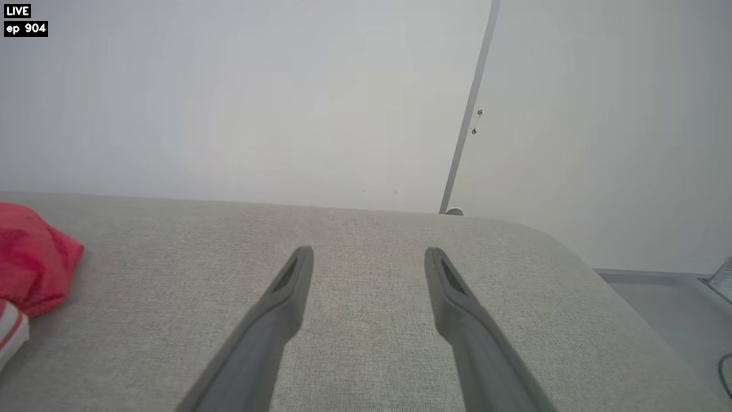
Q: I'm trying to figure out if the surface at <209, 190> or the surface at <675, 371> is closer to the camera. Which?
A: The surface at <675, 371>.
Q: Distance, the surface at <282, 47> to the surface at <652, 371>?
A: About 555mm.
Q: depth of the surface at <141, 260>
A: About 248mm.
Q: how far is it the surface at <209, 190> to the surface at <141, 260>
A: About 317mm.
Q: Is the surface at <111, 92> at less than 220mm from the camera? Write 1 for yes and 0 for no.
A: 0
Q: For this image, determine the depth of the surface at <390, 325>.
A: About 217mm.
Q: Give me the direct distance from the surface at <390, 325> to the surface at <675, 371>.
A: About 234mm.
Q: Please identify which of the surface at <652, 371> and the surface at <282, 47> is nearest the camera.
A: The surface at <652, 371>.
